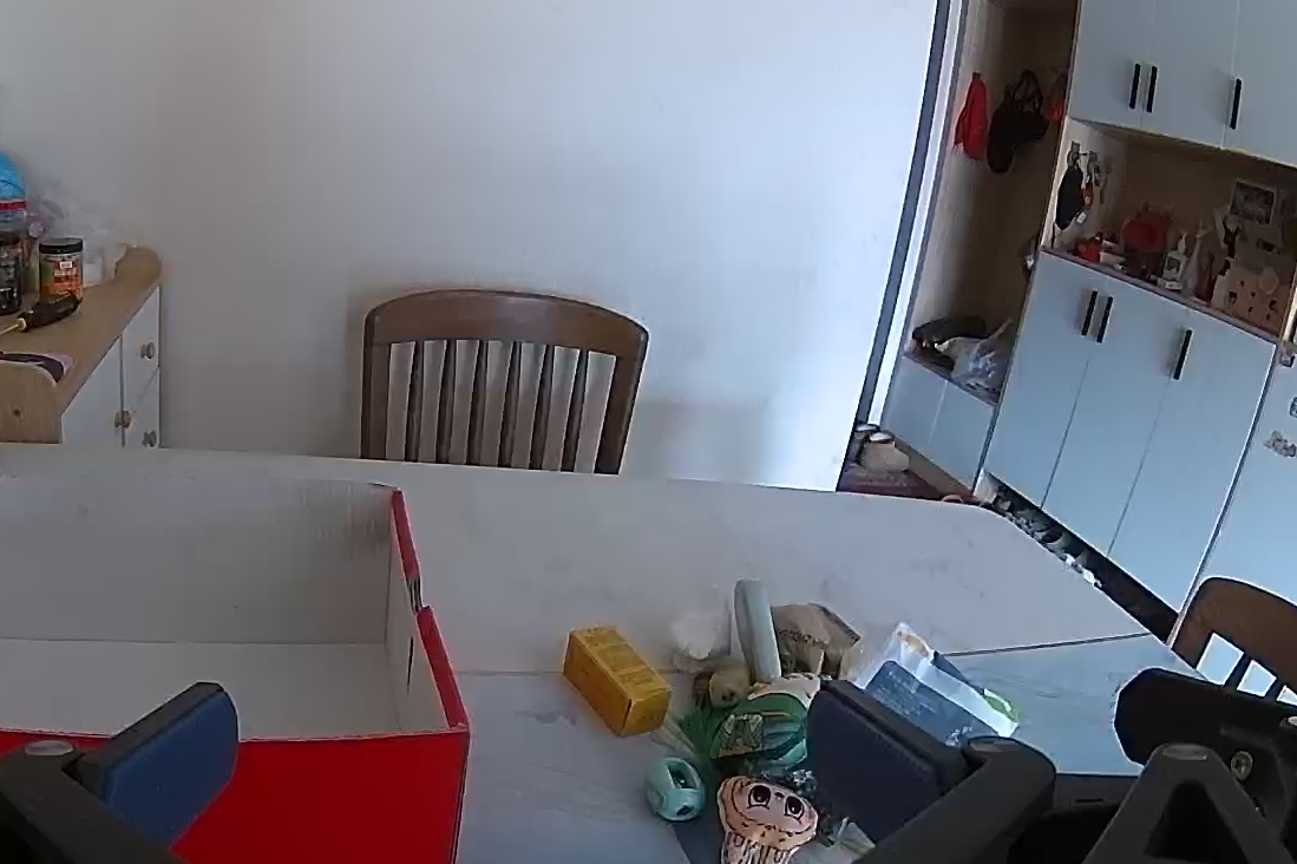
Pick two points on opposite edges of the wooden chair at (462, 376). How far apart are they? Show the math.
True span: about 44.0 cm
Endpoints: (362, 369), (637, 389)
Span in the image = sqrt((637 - 362)^2 + (389 - 369)^2) = 276 px
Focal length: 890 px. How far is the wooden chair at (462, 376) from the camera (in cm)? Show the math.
Distance from the camera = focal length * true span / span in the image = 890 * 44.0 / 276 = 141.9 cm
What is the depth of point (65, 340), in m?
0.934
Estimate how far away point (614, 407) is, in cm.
143.1
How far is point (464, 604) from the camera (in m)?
0.602
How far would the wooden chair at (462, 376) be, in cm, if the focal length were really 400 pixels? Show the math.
Distance from the camera = focal length * true span / span in the image = 400 * 44.0 / 276 = 63.8 cm
